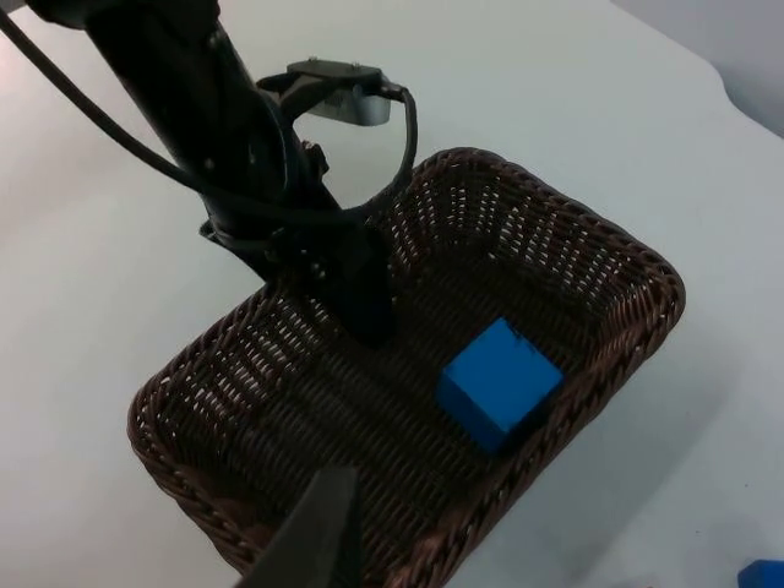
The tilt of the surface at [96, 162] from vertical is 90 degrees.
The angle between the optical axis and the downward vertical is 34 degrees.
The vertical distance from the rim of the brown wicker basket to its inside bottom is 60 millimeters.
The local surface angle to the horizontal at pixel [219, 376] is 70 degrees.
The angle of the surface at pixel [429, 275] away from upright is 86 degrees.
